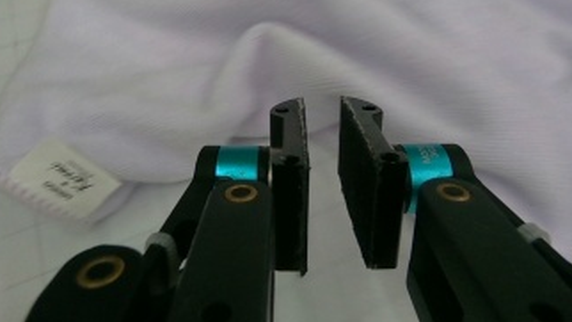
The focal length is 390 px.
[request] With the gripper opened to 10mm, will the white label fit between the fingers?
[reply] No.
